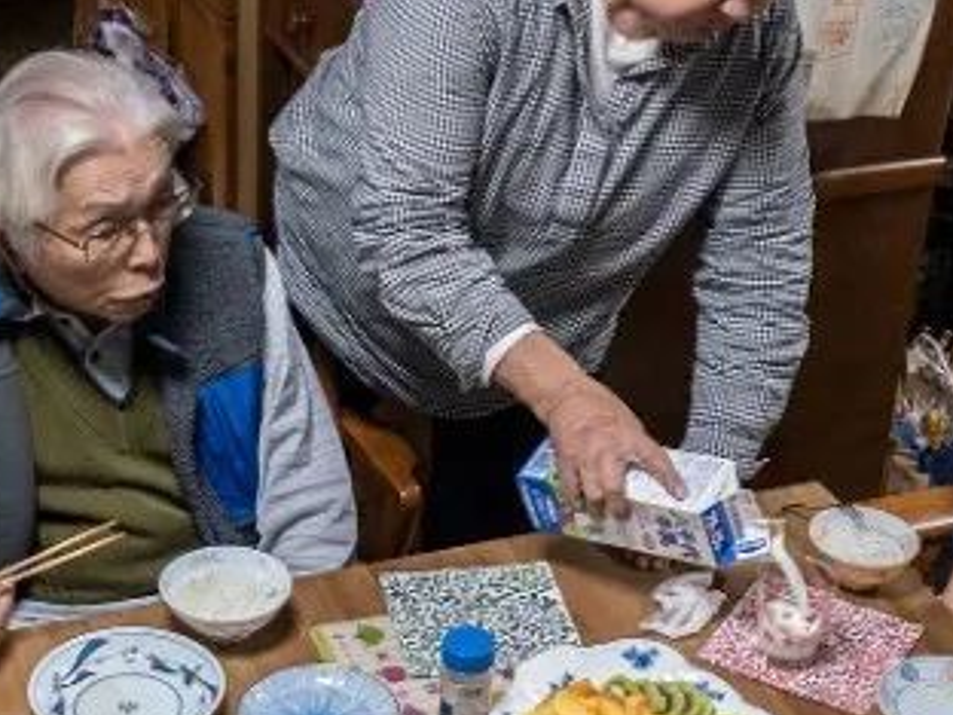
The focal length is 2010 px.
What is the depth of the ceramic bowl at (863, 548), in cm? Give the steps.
Opposite edges: (806, 542), (922, 542)
Physical size ≈ 12.5 cm
Size in pixels = 922 − 806 = 116 px
Distance from the camera = focal length × physical size / size in pixels = 2010 × 12.5 / 116 = 216.6 cm
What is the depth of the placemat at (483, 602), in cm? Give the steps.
Opposite edges: (389, 633), (574, 620)
Physical size ≈ 19.1 cm
Size in pixels = √((574 − 389)² + (633 − 620)²) = 185 px
Distance from the camera = focal length × physical size / size in pixels = 2010 × 19.1 / 185 = 207.5 cm
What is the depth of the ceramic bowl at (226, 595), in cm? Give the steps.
Opposite edges: (158, 595), (292, 595)
Physical size ≈ 13.7 cm
Size in pixels = 292 − 158 = 134 px
Distance from the camera = focal length × physical size / size in pixels = 2010 × 13.7 / 134 = 205.5 cm
